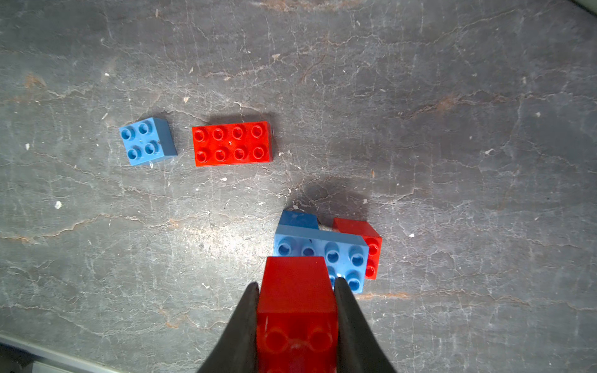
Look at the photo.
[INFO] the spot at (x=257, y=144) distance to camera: 174 millimeters
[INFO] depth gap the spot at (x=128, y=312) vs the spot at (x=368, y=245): 65 millimeters
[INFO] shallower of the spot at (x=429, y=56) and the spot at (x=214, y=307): The spot at (x=429, y=56)
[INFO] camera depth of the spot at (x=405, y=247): 197 millimeters
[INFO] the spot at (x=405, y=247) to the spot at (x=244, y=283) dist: 159 millimeters
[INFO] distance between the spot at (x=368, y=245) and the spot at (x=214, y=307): 167 millimeters
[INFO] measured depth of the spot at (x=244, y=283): 208 millimeters
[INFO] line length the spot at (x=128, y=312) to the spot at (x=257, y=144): 217 millimeters
